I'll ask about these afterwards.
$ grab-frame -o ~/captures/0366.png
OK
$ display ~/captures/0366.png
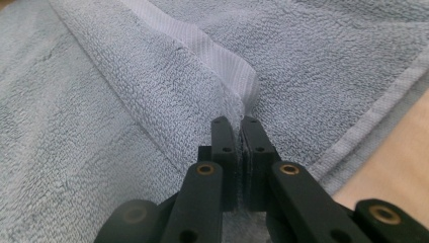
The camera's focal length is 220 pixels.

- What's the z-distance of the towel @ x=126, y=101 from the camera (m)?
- 0.145 metres
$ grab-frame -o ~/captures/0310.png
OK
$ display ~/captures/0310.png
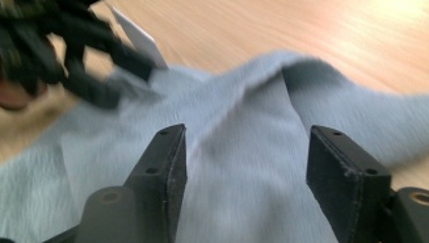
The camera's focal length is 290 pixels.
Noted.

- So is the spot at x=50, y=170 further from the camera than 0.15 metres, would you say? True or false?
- true
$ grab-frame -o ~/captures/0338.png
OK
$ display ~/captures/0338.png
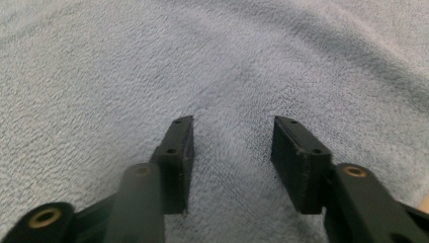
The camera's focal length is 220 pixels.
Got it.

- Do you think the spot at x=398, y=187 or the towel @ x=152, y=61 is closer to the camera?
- the spot at x=398, y=187
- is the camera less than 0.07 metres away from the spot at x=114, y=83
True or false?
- false
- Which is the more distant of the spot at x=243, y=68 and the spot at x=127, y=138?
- the spot at x=243, y=68
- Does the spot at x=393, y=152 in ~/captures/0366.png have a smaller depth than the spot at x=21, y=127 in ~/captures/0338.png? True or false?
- true
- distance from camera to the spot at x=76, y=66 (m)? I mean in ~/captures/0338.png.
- 0.157 metres
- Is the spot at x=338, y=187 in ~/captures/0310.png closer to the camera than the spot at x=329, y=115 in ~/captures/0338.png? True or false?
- true
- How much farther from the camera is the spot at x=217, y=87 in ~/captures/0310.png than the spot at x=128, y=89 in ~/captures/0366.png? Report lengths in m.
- 0.100 metres
